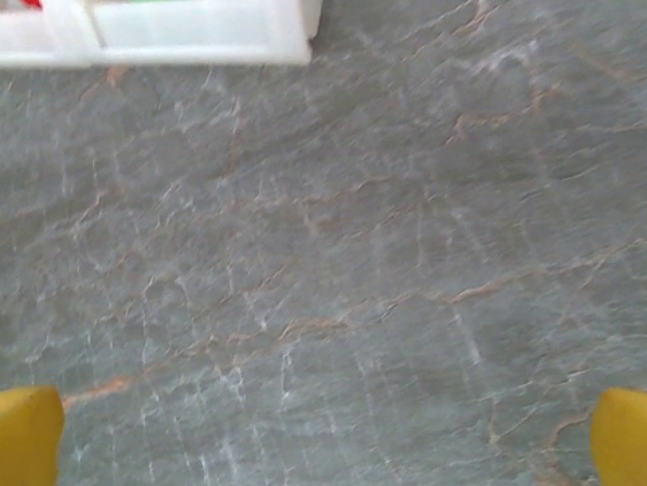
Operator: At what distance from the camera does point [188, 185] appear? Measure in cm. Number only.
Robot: 26
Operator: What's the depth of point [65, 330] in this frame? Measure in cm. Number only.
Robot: 27
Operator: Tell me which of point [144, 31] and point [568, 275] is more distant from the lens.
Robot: point [144, 31]
